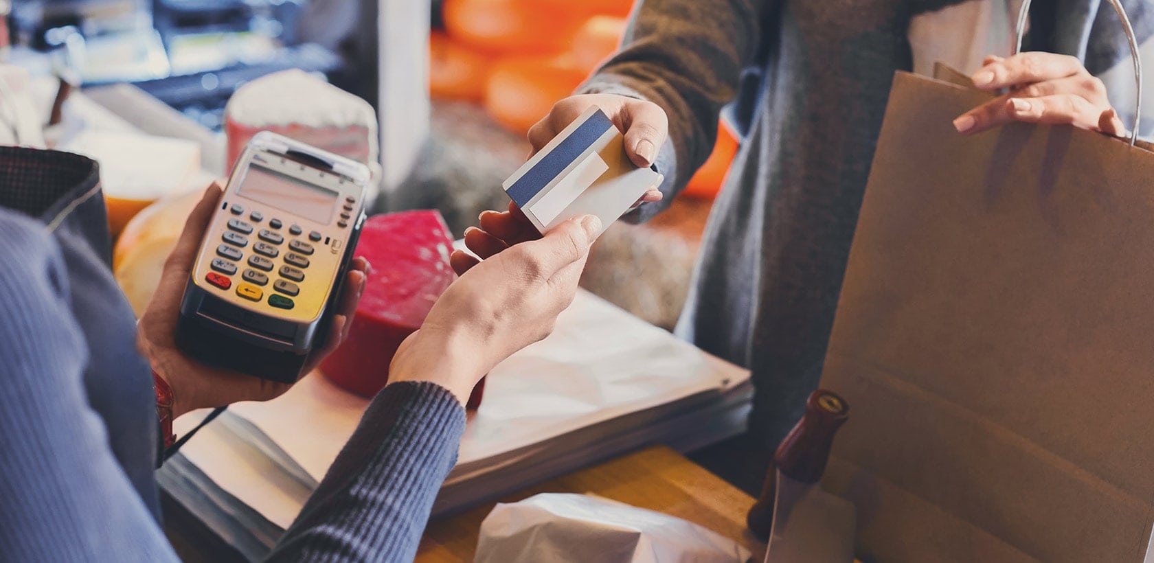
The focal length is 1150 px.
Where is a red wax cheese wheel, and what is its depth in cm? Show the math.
Position in the image: (393, 294)
Opposite edges: (351, 389), (427, 211)
Apparent size = sqrt((427 - 351)**2 + (389 - 211)**2) = 194 px
True size ~ 14.4 cm
Depth = focal length * true size / apparent size = 1150 * 14.4 / 194 = 85.4 cm
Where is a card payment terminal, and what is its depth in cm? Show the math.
Position in the image: (273, 259)
Opposite edges: (230, 367), (315, 147)
Apparent size = sqrt((315 - 230)**2 + (367 - 147)**2) = 236 px
True size ~ 15.8 cm
Depth = focal length * true size / apparent size = 1150 * 15.8 / 236 = 77.0 cm
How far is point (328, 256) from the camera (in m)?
0.779
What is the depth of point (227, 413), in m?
0.830
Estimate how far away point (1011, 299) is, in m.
0.700
